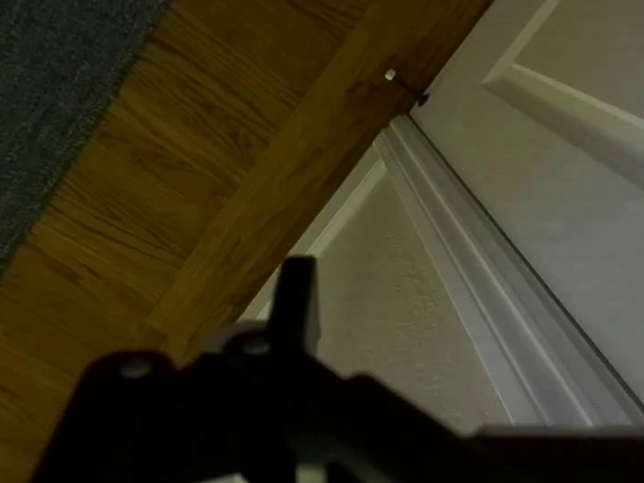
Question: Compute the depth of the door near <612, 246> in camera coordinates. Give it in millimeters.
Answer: 481

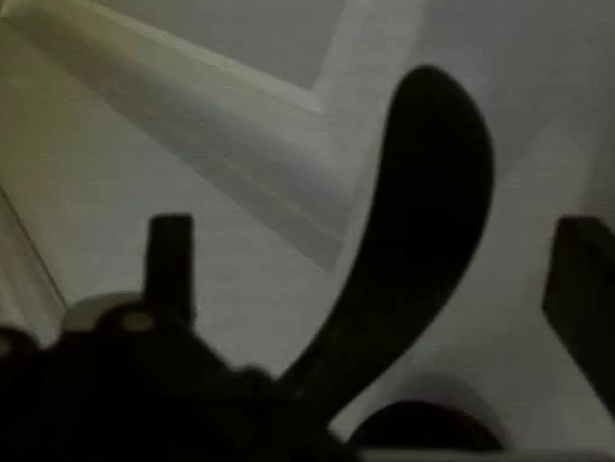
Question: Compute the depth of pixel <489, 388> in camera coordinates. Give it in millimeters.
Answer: 209

